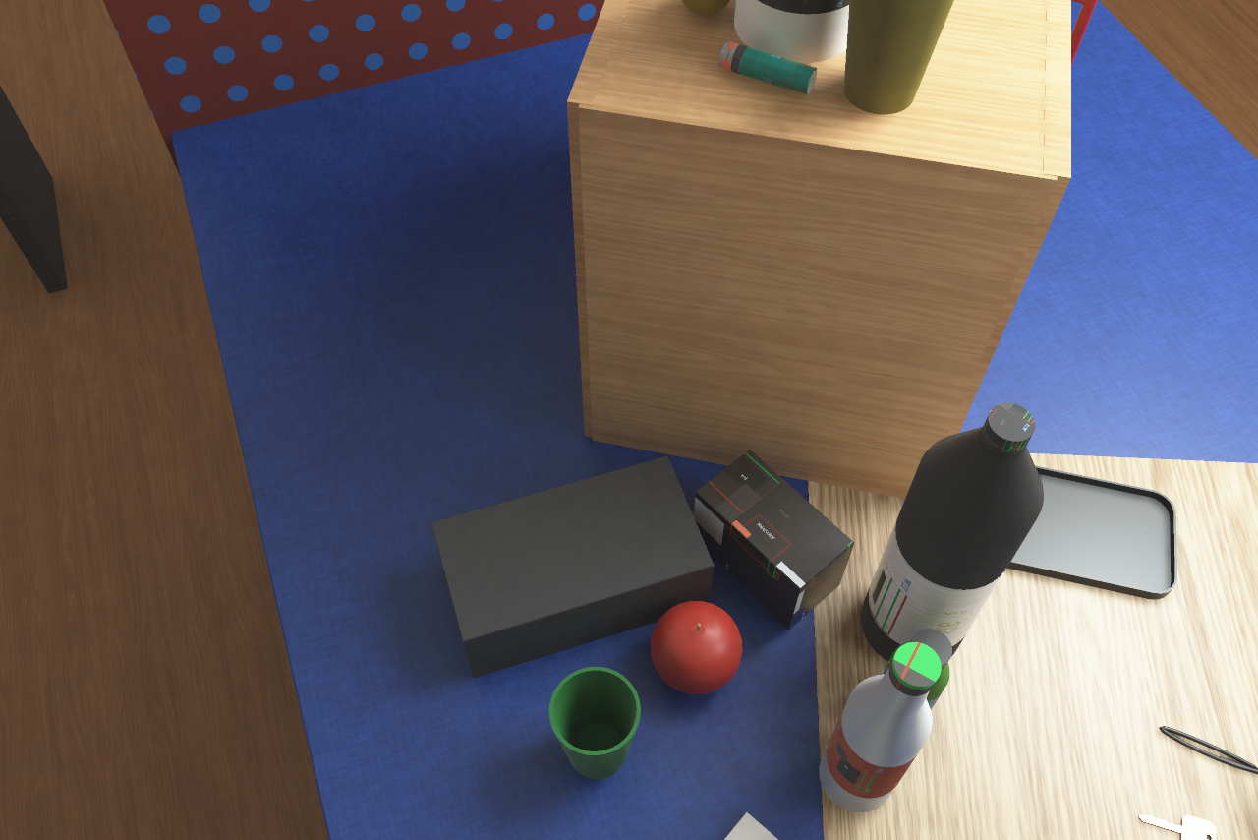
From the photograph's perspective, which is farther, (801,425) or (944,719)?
(801,425)

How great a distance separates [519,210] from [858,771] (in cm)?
72.5

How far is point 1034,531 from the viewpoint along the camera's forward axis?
3.400 ft

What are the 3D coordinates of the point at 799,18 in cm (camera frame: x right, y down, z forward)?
(11.4, -26.8, 75.6)

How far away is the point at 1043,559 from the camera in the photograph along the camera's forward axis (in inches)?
40.18

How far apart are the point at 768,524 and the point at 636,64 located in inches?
15.33

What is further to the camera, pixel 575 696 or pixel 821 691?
pixel 821 691

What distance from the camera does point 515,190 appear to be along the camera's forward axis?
1289 millimetres

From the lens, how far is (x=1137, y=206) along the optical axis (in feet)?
4.192

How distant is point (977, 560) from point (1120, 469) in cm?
36.3

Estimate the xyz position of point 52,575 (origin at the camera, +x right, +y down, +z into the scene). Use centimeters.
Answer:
(-95.2, 25.7, 186.7)

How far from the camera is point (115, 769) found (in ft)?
5.534

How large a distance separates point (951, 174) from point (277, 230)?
792mm

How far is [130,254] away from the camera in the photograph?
2270mm

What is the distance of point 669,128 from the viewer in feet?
2.484

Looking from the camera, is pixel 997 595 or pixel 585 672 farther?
pixel 997 595

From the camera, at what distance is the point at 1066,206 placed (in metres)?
1.277

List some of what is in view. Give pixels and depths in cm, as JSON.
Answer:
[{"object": "box", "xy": [771, 538], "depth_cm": 94.3}, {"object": "bottle", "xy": [881, 731], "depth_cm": 77.1}]
